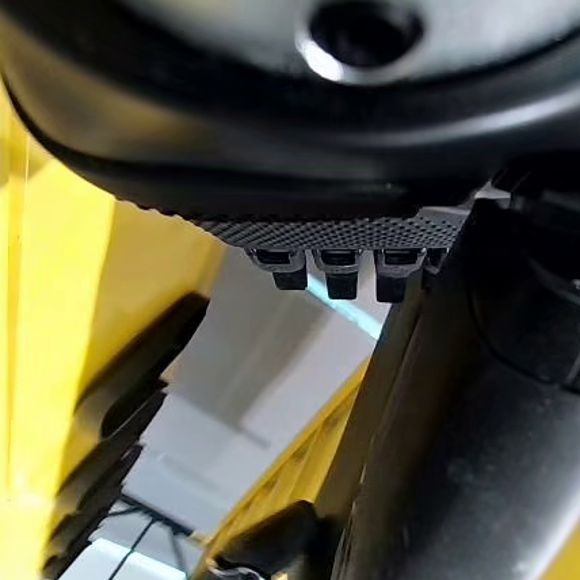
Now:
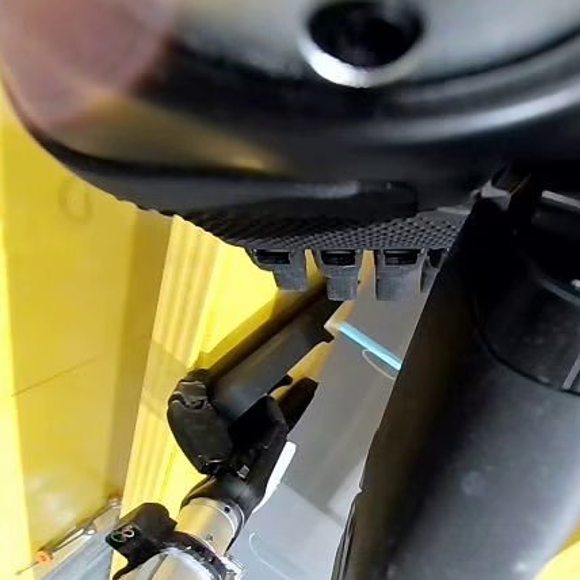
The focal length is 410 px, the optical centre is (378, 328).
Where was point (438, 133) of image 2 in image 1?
on the gripper
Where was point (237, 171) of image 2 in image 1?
on the gripper
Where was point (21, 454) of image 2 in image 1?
out of view
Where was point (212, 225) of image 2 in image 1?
on the gripper
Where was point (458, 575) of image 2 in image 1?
moved
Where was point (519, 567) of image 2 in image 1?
on the gripper
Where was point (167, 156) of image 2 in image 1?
on the gripper
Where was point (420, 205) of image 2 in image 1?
on the gripper
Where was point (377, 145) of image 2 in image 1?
on the gripper
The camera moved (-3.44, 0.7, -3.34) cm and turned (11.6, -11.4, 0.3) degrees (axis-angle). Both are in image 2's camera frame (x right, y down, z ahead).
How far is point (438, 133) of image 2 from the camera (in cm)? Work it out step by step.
Match in image 1: it moves with the camera, so can't triangulate
Depth by eye ≈ 5.5 cm
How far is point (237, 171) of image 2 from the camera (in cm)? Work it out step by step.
Match in image 1: it moves with the camera, so can't triangulate
Depth by eye ≈ 6.4 cm
